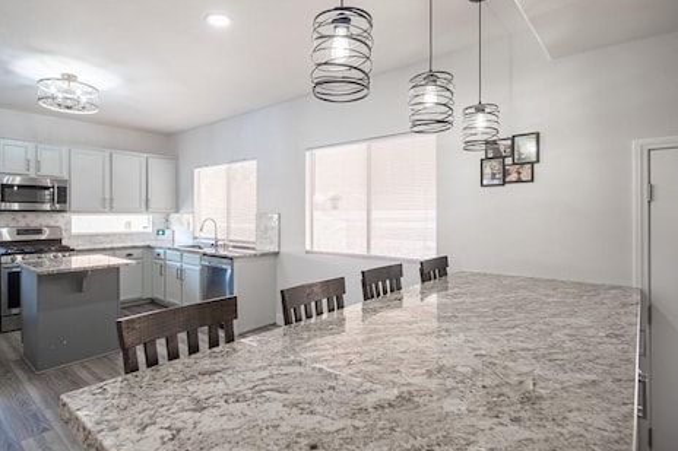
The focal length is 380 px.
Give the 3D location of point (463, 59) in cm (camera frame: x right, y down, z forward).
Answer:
(100, -137, 324)

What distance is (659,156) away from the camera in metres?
2.59

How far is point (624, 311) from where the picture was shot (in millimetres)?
2024

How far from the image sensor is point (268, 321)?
180 inches

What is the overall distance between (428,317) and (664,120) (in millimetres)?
2028

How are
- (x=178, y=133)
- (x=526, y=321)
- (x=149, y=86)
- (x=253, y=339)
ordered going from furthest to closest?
(x=178, y=133) > (x=149, y=86) > (x=526, y=321) > (x=253, y=339)

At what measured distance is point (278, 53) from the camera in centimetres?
314

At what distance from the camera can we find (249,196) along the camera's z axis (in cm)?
501

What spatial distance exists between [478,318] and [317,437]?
3.90 ft

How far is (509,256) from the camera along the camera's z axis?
3080 millimetres

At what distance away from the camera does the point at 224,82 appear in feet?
12.4

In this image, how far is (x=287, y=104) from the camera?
14.7 ft

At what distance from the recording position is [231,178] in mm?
5274

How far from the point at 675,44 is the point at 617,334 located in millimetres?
1980

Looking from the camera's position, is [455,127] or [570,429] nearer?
[570,429]

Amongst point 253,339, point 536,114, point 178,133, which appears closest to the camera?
point 253,339

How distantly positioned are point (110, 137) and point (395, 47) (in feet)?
15.4

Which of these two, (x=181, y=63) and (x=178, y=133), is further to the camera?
(x=178, y=133)

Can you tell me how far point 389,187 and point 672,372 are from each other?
7.51ft

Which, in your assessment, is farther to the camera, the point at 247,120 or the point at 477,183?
the point at 247,120

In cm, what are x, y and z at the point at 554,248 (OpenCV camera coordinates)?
(149, 16, 291)

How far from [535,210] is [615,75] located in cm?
98

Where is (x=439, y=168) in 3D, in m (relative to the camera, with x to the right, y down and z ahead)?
(0.83, -0.49, 3.38)
